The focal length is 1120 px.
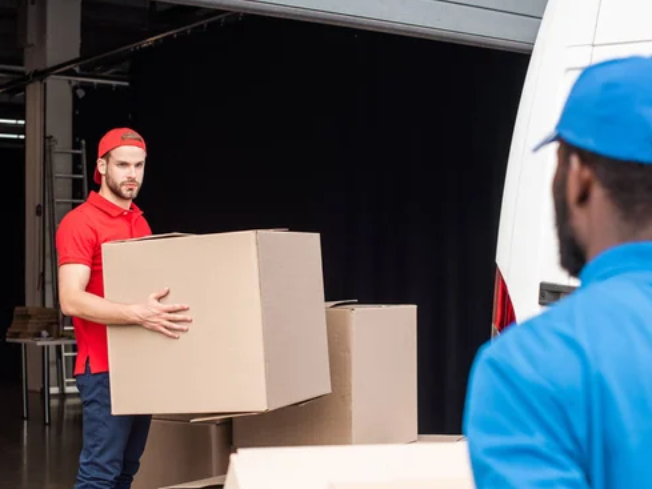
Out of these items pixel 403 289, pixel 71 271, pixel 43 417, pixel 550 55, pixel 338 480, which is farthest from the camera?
pixel 43 417

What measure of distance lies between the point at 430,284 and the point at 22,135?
13.0m

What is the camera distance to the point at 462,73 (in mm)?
6455

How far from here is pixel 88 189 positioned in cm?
1027

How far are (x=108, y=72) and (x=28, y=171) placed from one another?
5.19ft

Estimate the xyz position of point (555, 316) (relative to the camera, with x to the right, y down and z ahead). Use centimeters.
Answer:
(19, 6, 91)

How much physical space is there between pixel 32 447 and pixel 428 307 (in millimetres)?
2940

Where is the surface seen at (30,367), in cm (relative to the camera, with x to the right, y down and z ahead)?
(-281, 117, 1065)

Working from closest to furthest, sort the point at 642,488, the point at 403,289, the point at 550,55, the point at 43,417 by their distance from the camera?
the point at 642,488 → the point at 550,55 → the point at 403,289 → the point at 43,417

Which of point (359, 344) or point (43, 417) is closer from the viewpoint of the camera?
point (359, 344)

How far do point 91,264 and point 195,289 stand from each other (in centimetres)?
55

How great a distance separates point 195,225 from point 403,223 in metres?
3.00

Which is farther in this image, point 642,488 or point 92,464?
point 92,464

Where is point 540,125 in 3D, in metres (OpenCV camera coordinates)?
(0.50, -0.28, 2.66)

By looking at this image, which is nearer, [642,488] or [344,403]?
[642,488]

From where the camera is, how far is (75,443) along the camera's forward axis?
769 cm

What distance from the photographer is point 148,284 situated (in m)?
3.18

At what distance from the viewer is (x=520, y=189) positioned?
8.71 feet

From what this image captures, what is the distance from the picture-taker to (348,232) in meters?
7.44

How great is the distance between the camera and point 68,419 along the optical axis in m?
8.87

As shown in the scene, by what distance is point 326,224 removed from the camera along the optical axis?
7692mm

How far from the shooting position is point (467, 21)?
15.0 ft

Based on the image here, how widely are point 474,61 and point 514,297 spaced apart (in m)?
4.03
